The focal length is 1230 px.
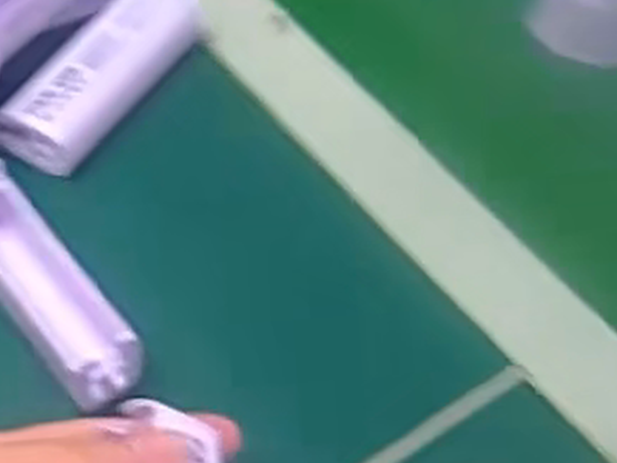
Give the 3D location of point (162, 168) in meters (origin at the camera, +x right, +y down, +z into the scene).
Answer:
(-0.061, -0.026, 0.516)

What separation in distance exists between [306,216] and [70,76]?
0.11 metres

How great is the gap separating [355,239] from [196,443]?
0.523 ft

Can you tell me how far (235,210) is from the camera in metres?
0.51

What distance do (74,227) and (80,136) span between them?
1.48 inches

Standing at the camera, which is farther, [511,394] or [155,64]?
[155,64]

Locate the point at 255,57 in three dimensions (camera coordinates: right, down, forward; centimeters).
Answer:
(-2.5, -8.0, 56.5)

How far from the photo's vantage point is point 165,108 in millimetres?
527

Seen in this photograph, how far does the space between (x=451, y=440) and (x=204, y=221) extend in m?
0.14

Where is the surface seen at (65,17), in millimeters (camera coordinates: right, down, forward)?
(-109, -96, 544)

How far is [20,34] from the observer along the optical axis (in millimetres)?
510

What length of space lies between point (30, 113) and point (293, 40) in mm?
137

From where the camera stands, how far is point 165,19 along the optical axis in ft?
1.74

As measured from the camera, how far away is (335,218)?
0.51 metres

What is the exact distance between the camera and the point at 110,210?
50.7cm

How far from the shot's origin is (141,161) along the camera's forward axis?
1.688 ft

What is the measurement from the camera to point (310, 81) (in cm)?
55.7

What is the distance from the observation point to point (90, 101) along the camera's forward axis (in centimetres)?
50.5

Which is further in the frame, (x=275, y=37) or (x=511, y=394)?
(x=275, y=37)

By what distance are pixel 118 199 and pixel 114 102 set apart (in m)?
0.04
